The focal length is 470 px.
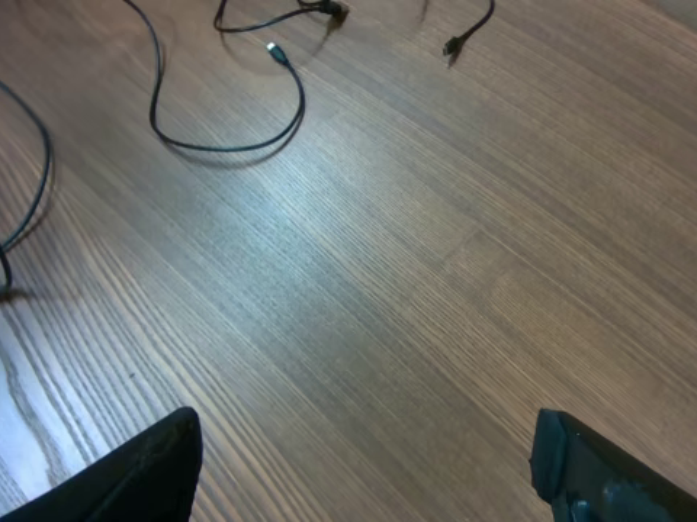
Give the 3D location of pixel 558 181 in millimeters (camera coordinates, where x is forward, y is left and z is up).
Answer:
(372, -171, 64)

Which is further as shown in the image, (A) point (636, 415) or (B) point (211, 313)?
(B) point (211, 313)

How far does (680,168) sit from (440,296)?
0.224m

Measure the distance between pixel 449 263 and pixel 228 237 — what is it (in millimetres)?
178

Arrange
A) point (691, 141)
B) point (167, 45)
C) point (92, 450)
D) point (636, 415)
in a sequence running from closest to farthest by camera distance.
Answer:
1. point (636, 415)
2. point (92, 450)
3. point (691, 141)
4. point (167, 45)

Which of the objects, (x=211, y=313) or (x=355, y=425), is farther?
(x=211, y=313)

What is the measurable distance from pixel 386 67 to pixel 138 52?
24.4 cm

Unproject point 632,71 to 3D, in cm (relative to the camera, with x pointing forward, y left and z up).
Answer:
(39.9, -25.1, 16.8)

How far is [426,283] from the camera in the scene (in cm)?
35.7

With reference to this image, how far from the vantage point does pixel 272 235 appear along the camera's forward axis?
1.262ft

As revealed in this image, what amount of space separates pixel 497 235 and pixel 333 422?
0.613 feet

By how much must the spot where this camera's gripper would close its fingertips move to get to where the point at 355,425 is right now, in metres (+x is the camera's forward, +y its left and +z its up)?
(0.234, 0.000, -0.080)

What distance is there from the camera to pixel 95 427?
0.350m

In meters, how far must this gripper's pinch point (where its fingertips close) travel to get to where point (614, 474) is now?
0.044

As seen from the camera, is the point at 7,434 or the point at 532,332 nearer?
the point at 532,332

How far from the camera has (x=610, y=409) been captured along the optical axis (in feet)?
1.021

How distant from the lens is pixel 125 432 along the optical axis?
1.136ft

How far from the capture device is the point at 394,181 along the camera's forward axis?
38.9cm

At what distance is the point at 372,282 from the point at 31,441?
10.77 inches

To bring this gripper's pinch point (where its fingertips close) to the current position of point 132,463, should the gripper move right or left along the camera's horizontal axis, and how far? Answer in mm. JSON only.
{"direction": "left", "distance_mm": 37}

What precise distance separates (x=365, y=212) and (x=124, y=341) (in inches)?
8.32

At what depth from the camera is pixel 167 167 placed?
418mm

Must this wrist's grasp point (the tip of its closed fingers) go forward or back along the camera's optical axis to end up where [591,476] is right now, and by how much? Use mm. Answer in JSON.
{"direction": "back", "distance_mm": 23}

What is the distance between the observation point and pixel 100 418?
35.2 centimetres

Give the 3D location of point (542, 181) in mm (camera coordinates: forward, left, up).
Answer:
(374, -158, 64)

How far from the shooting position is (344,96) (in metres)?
0.424

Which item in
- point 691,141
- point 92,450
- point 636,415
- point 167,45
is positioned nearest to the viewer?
point 636,415
